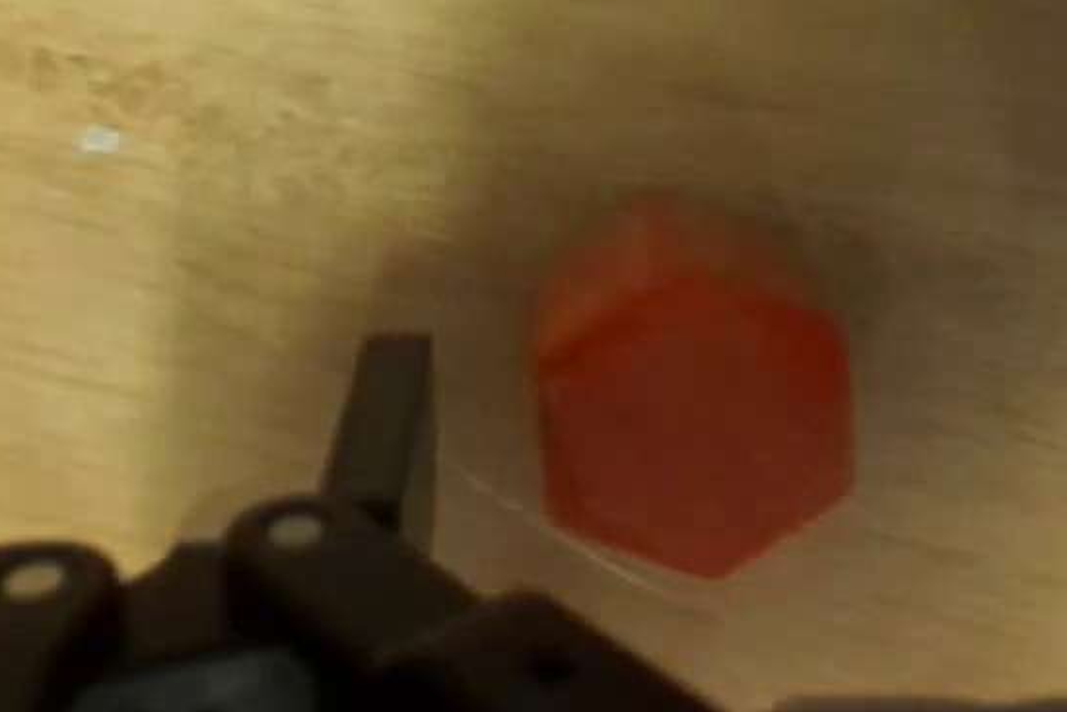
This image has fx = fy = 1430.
- How much jaw opening does the red hexagonal block require? (Unit: cm) Roughly is fine.
- about 3 centimetres
- What's the depth to the red hexagonal block? (Unit: cm) Roughly is fine.
- about 15 centimetres
